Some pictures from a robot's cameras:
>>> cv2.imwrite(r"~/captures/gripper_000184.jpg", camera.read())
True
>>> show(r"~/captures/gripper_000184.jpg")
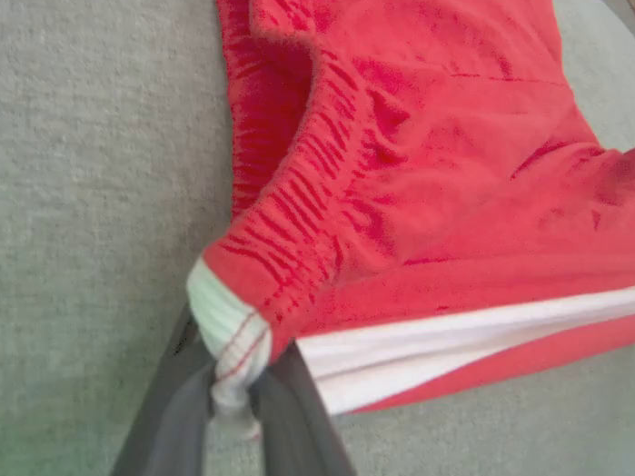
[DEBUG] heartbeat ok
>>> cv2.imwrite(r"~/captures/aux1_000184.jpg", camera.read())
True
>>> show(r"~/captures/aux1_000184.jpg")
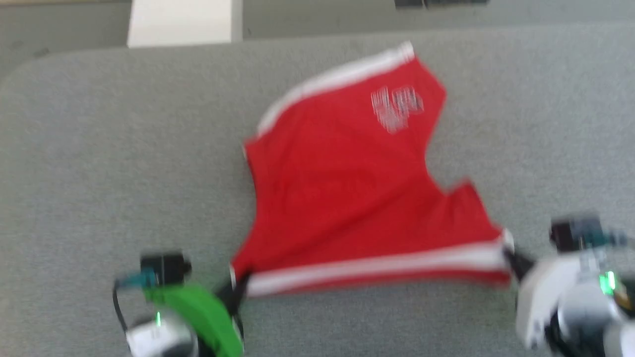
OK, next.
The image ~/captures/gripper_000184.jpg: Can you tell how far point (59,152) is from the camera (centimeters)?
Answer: Looks like 10.5 centimeters.
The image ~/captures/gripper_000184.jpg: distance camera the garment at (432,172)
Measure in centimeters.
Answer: It's roughly 16.9 centimeters from the lens.
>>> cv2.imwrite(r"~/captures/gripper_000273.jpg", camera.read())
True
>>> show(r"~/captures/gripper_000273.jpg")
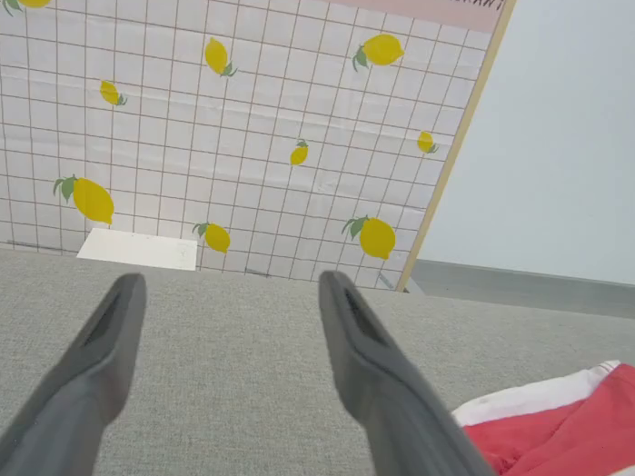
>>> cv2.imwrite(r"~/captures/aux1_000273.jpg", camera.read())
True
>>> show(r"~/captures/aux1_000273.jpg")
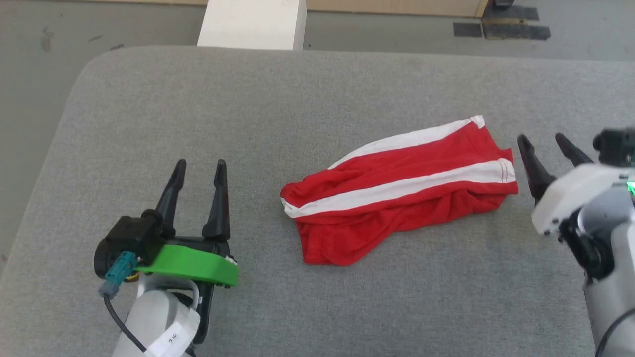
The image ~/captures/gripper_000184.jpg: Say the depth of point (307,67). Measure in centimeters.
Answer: About 14.4 centimeters.
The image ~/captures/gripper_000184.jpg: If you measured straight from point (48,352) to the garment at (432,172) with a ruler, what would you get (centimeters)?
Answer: approx 13.5 centimeters
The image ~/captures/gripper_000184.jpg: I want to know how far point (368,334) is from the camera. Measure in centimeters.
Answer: Point (368,334) sits about 13.8 centimeters away.
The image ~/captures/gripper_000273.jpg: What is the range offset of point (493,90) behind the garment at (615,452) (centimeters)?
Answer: Around 80.2 centimeters deeper.
